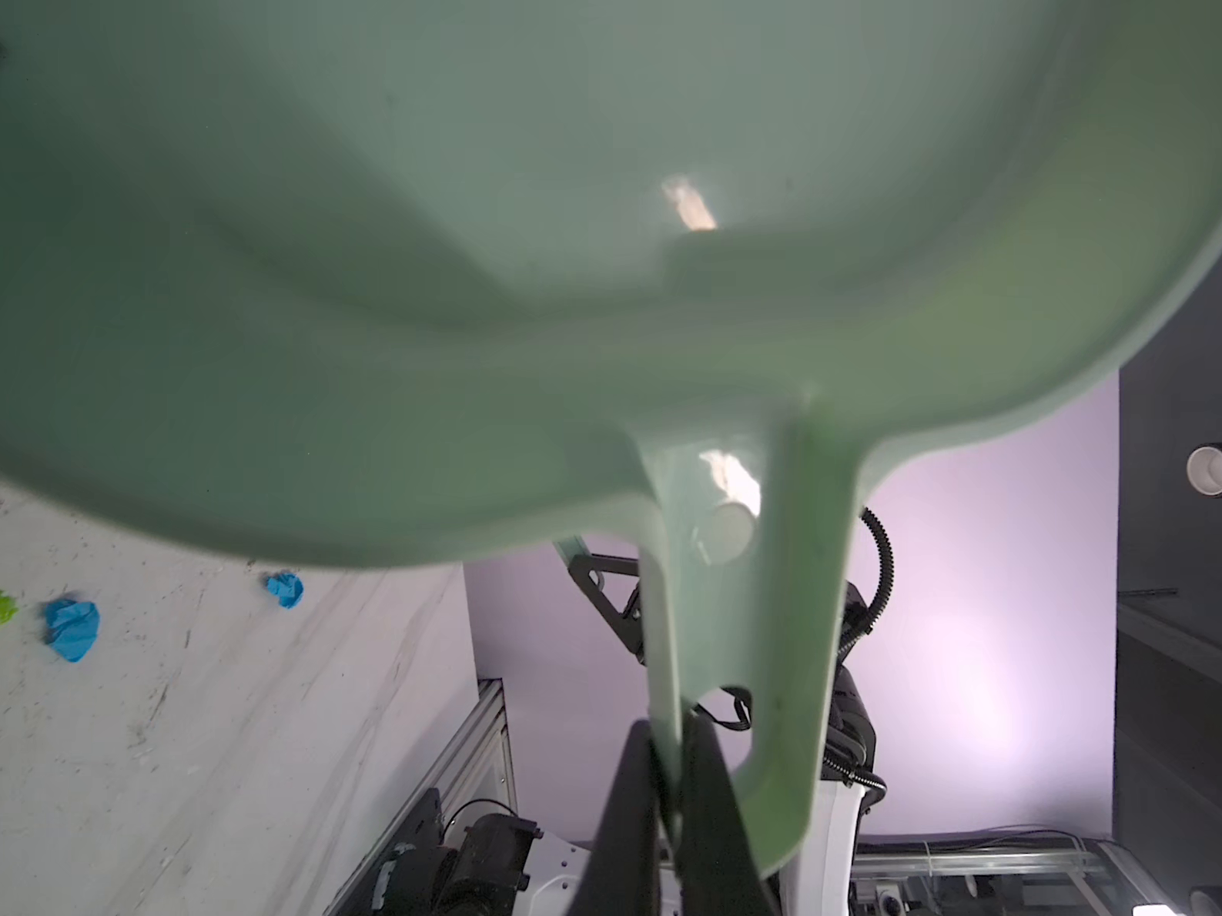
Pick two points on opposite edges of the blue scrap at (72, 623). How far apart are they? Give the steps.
Real span ~ 3.2 cm
Endpoints: (69, 600), (78, 661)
Span in the image = sqrt((78 - 69)**2 + (661 - 600)**2) = 62 px
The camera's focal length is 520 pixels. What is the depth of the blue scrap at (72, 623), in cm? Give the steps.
Depth = focal length * real span / span in the image = 520 * 3.2 / 62 = 26.8 cm
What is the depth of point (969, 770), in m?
0.802
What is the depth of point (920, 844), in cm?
82.7
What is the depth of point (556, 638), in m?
0.819
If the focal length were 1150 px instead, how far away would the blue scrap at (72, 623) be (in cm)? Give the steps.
Depth = focal length * real span / span in the image = 1150 * 3.2 / 62 = 59.4 cm
